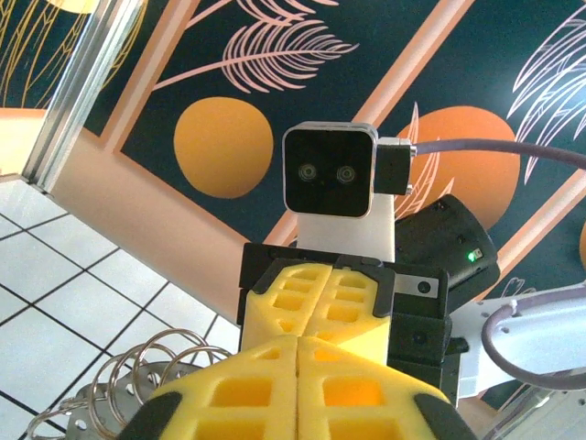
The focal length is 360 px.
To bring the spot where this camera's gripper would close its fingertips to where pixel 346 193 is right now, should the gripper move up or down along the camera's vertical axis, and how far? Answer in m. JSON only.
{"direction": "up", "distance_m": 0.047}

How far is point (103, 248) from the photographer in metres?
0.580

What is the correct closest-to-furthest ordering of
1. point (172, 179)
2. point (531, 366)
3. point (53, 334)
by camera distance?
point (531, 366) < point (53, 334) < point (172, 179)

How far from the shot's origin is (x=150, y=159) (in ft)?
2.141

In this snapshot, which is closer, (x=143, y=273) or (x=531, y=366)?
(x=531, y=366)

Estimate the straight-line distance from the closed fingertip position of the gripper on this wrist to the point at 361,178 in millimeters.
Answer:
97

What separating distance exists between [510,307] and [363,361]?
0.891 feet

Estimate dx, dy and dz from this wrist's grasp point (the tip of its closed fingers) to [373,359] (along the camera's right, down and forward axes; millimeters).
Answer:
(24, 9, 19)

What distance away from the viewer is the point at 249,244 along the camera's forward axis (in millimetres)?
186

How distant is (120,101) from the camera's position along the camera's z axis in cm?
62.7

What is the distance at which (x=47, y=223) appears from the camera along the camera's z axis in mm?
549

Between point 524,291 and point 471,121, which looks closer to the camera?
point 471,121

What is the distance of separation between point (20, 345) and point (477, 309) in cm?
45.0

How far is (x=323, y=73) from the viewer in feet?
1.922

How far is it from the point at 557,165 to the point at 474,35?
25.3cm

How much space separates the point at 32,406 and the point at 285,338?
0.379m

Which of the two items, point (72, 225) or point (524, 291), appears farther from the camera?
point (524, 291)

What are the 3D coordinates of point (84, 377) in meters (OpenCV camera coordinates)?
(-0.226, 0.169, 0.392)

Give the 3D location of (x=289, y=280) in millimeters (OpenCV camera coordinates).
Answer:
(-1, 22, 140)

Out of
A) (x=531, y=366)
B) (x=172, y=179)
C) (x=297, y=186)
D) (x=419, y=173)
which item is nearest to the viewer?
(x=297, y=186)

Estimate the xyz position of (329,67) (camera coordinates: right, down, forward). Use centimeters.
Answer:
(6.1, -24.9, 58.2)

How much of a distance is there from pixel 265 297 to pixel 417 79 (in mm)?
556

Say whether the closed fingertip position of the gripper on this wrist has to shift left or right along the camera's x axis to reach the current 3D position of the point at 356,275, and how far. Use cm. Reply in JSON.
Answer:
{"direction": "right", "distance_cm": 2.5}

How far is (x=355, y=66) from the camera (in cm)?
57.8

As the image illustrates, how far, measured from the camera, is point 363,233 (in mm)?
181

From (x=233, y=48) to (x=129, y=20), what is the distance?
172 mm

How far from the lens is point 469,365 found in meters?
0.267
